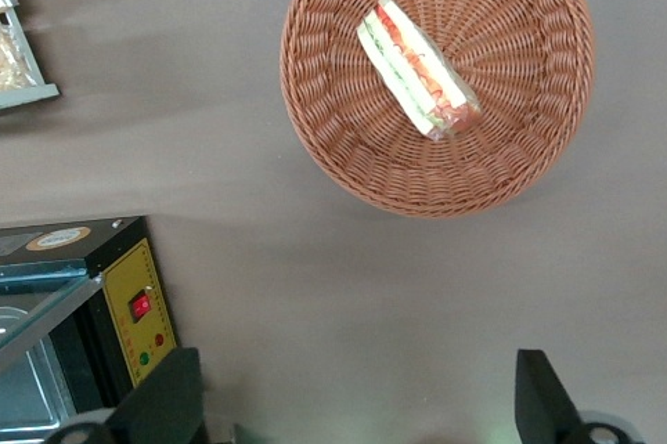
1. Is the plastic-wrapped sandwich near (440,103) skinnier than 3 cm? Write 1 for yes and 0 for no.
0
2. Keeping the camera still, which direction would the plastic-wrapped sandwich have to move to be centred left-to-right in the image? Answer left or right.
left
